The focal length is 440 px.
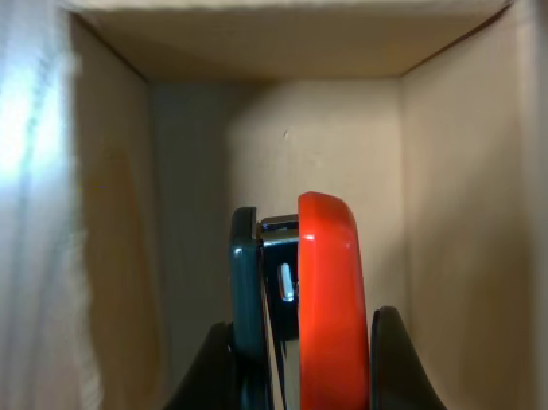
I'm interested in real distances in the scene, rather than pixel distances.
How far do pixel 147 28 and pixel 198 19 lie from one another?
0.060ft

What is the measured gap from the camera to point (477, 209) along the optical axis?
0.165 m

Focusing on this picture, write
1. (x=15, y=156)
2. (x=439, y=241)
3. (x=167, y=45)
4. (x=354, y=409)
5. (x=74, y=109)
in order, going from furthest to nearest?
(x=15, y=156), (x=439, y=241), (x=167, y=45), (x=74, y=109), (x=354, y=409)

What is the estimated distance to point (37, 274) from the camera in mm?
222

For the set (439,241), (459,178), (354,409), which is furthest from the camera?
(439,241)

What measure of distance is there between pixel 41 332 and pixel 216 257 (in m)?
0.094

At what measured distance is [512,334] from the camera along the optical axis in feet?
0.491

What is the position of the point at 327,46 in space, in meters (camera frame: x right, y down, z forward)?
(0.021, -0.061, 0.166)

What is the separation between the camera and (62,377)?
0.227 m

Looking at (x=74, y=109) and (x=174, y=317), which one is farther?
(x=174, y=317)

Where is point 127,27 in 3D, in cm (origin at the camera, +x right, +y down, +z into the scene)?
(-4.5, -5.5, 13.5)

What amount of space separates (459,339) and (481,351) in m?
0.016

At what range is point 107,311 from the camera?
14.6 centimetres

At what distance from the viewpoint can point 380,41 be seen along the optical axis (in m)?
0.161

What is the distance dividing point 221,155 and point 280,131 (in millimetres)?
33

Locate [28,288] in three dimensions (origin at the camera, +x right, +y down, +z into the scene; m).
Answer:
(-0.121, 0.041, 0.223)

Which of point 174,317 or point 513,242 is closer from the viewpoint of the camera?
point 513,242

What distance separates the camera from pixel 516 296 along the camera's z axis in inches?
5.74

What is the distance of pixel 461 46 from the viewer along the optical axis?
0.547 feet

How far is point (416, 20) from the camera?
5.55 inches

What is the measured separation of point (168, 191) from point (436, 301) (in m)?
0.141

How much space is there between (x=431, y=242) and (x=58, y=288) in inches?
7.27
